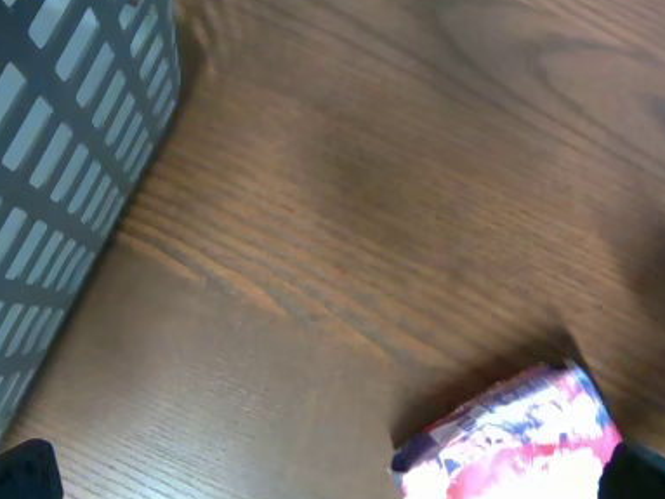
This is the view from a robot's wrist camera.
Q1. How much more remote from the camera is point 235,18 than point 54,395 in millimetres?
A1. 63 mm

